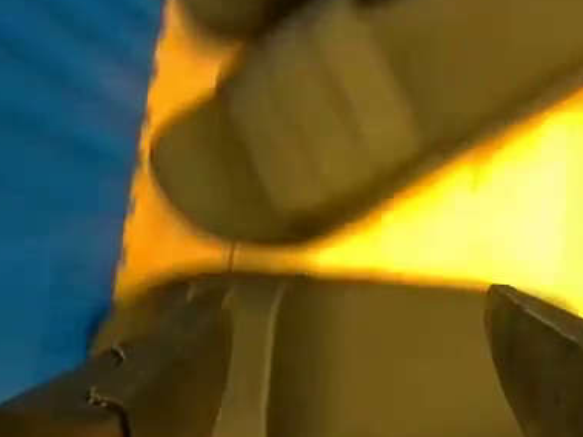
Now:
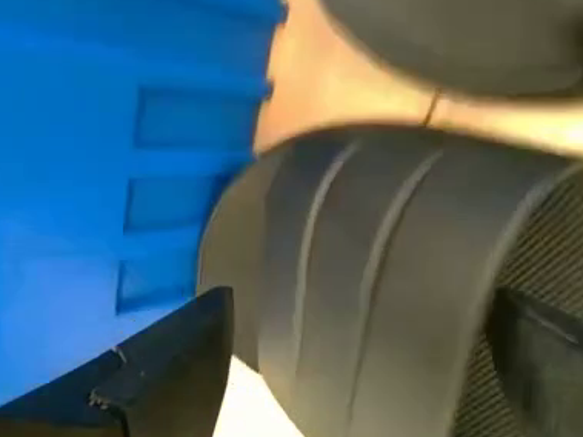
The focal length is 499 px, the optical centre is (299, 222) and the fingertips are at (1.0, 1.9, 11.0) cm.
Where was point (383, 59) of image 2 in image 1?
[199, 229]
